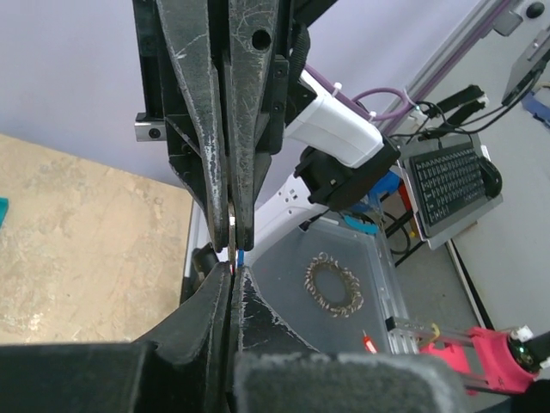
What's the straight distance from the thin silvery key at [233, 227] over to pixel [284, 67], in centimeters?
9.1 centimeters.
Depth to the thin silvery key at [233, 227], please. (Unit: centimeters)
13.1 centimeters.
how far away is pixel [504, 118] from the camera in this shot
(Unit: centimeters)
275.5 centimeters.
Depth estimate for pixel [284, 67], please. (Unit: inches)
7.1 inches.
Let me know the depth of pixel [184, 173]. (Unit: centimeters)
17.6 centimeters.
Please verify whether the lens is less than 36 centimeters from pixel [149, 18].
Yep.
